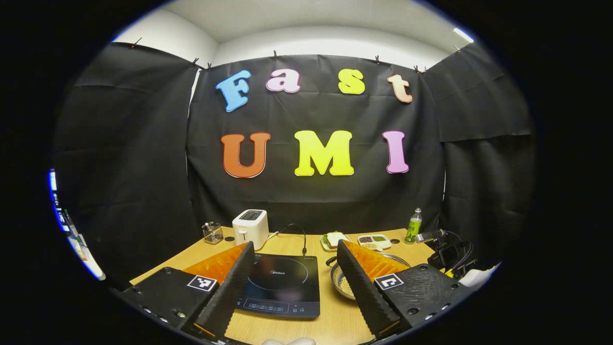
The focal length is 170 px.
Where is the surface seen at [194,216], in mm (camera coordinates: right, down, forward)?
(-696, 308, 804)

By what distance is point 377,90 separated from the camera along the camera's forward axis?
2.885 ft

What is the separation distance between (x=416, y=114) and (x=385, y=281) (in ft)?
3.859

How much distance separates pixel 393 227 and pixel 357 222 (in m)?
0.261

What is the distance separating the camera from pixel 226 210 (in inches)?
33.40

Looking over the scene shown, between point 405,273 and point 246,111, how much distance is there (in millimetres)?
1033

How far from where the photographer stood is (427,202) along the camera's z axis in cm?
83.4

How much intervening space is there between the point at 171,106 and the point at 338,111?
3.291 ft

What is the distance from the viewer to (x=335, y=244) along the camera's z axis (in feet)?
2.043

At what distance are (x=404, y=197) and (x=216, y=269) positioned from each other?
1.032 m

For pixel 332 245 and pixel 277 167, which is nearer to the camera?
pixel 332 245

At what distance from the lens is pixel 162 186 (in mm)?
611

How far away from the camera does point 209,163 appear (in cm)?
83.9

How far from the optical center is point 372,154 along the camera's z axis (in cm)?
88.6

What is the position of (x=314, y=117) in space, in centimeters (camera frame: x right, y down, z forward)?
(5.1, -35.9, 89.2)

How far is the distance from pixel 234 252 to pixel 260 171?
792 millimetres

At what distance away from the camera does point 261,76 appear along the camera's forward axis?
2.875 ft

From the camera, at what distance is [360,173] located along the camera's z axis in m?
0.888

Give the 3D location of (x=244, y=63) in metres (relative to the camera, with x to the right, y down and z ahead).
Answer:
(-0.442, -0.911, 0.868)

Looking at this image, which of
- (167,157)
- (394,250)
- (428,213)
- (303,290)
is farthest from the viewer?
(428,213)

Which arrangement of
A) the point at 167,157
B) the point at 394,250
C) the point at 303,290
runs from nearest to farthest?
the point at 303,290
the point at 394,250
the point at 167,157

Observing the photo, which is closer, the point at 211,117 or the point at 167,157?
the point at 167,157

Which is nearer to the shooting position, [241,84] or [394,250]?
[394,250]
